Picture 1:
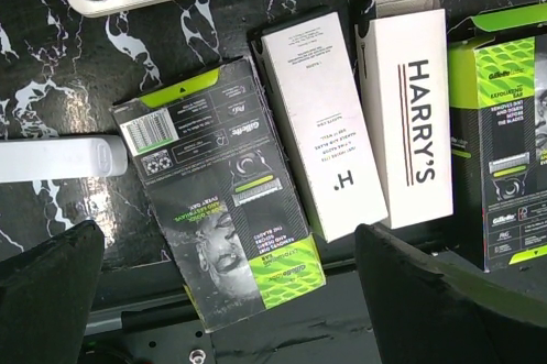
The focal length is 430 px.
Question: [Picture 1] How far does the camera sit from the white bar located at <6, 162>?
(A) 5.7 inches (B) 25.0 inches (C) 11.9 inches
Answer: (C)

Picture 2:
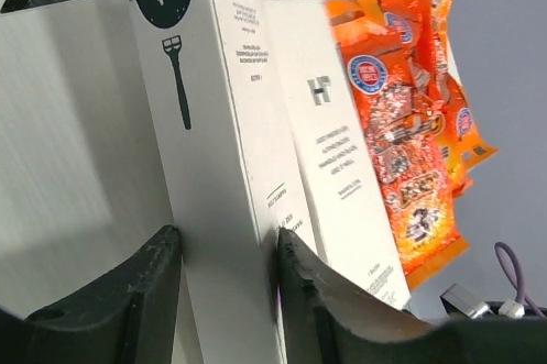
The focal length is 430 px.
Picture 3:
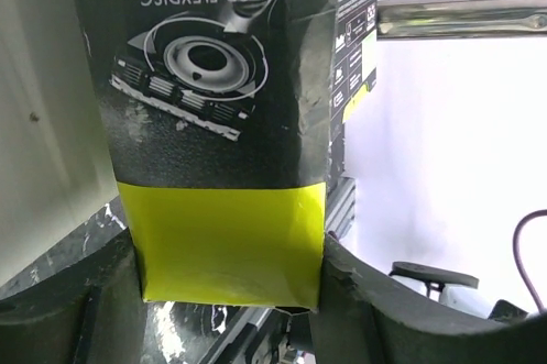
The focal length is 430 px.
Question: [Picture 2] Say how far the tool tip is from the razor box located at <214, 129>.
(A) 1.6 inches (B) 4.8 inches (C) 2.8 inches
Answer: (A)

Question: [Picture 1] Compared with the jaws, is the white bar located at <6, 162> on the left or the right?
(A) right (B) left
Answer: (B)

